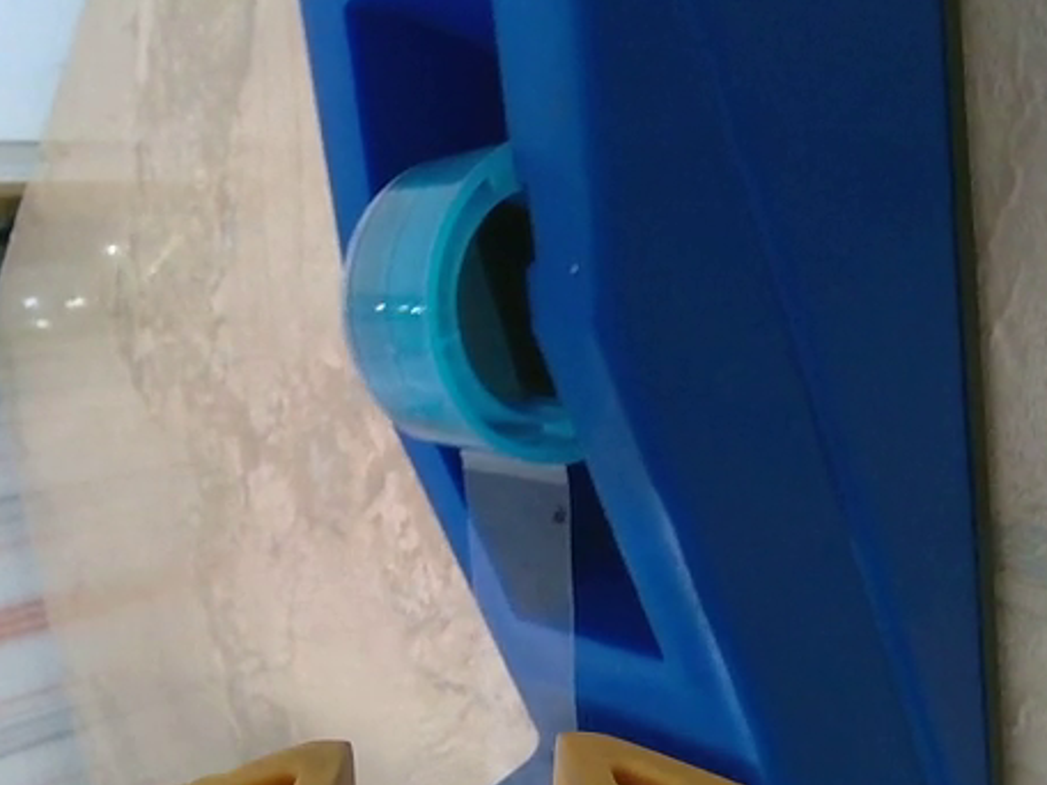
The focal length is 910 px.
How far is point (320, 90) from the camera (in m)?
0.124
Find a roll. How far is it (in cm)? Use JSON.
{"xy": [435, 320], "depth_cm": 9.3}
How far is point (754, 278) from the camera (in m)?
0.097
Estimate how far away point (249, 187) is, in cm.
31.1
